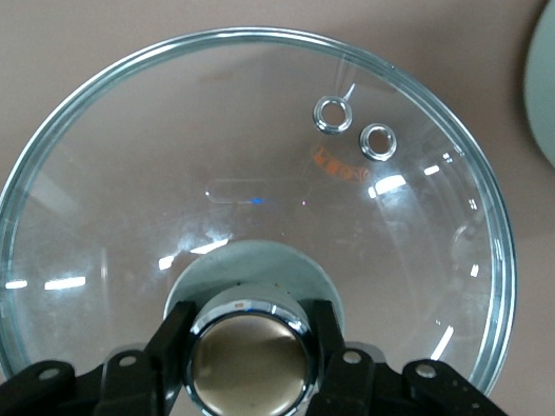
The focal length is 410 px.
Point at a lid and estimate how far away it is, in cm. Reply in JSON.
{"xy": [217, 139], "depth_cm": 19.9}
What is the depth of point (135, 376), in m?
0.105
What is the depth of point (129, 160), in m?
0.194
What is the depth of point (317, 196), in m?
0.198
